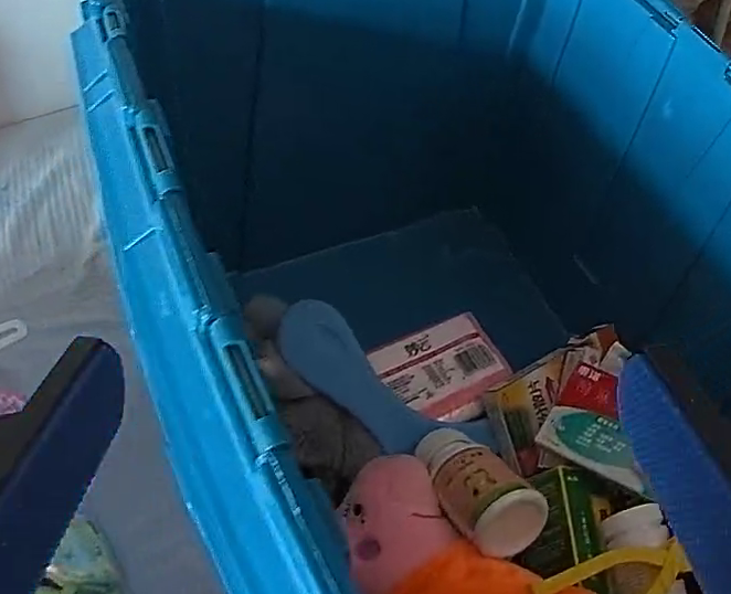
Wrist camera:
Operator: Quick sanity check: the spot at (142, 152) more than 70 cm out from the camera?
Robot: no
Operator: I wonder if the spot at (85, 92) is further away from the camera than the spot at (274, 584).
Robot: yes
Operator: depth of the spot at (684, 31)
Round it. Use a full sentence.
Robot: Measured from the camera, the spot at (684, 31) is 43 cm away.
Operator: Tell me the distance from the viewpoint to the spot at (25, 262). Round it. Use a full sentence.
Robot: The camera is separated from the spot at (25, 262) by 59 cm.
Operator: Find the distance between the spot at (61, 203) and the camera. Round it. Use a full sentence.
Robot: The depth of the spot at (61, 203) is 64 cm.
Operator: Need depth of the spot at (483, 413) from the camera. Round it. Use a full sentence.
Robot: By my estimate, the spot at (483, 413) is 53 cm from the camera.
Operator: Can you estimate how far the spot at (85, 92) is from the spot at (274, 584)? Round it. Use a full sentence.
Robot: A string stretched from the spot at (274, 584) to the spot at (85, 92) would measure 27 cm.
